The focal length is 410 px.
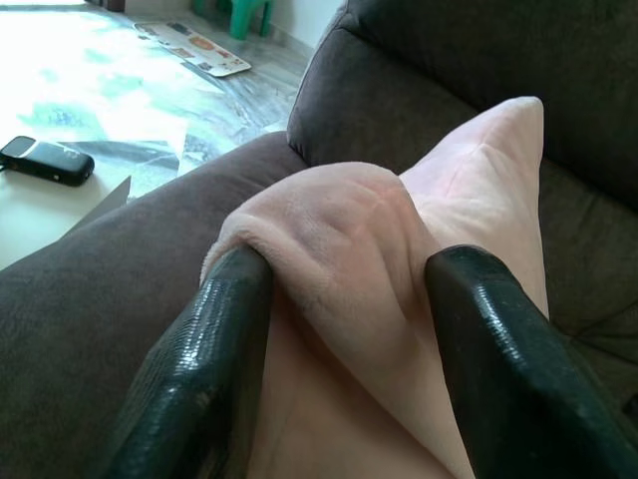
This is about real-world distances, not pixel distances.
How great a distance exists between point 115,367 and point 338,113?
0.418 metres

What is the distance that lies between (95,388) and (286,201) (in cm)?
24.0

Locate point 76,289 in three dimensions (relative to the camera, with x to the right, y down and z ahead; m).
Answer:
(-0.189, 0.038, 0.307)

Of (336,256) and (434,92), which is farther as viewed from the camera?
(434,92)

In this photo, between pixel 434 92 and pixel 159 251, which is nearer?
pixel 159 251

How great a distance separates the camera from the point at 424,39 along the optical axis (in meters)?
0.522

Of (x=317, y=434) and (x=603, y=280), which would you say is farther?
(x=603, y=280)

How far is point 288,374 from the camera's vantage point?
0.094 m

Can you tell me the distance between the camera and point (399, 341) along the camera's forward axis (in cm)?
9.3

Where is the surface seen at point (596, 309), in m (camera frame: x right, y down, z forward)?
(0.383, 0.099, 0.567)

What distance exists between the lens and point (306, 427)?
97 mm

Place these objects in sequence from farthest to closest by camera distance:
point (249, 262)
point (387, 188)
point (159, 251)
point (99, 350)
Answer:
point (159, 251) → point (99, 350) → point (387, 188) → point (249, 262)

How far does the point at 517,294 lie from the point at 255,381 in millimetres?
49

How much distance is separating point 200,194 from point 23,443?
11.30 inches

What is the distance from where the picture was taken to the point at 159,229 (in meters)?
0.392

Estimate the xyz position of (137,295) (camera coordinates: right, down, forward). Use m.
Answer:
(-0.149, 0.045, 0.322)

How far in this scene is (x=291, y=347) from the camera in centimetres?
9.3

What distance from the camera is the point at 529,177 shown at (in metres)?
0.342

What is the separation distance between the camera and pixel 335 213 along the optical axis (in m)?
0.095

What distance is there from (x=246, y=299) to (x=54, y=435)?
0.247 metres

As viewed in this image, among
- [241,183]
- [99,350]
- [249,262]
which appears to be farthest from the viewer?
[241,183]

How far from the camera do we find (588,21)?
1.506 ft
